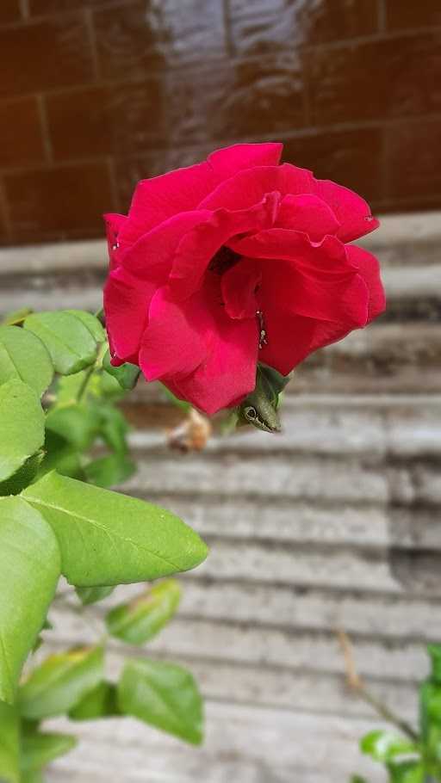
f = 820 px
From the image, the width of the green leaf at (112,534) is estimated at 0.032 m.
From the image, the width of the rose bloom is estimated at 0.093 m.
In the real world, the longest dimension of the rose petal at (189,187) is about 0.059 m.
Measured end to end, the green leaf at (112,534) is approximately 0.063 m.
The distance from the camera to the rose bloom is 0.271 m.
